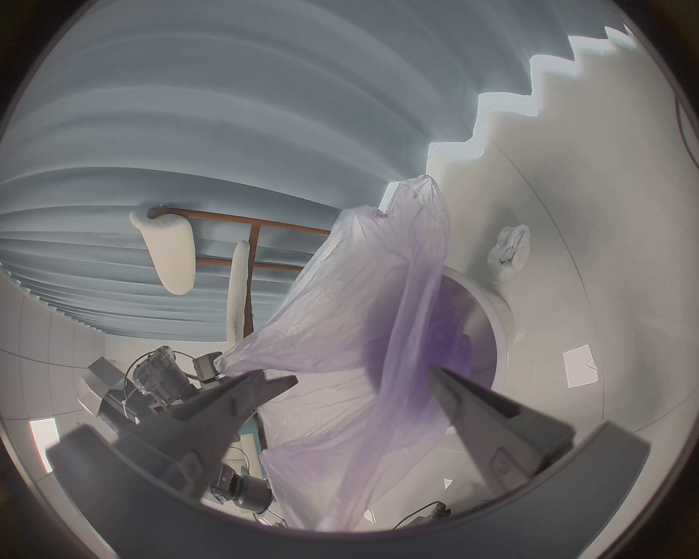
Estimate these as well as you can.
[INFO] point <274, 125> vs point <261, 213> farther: point <261, 213>
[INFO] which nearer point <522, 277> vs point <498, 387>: point <498, 387>
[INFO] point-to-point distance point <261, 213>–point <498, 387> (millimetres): 681
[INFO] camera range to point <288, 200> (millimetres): 592
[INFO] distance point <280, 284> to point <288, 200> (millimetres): 589
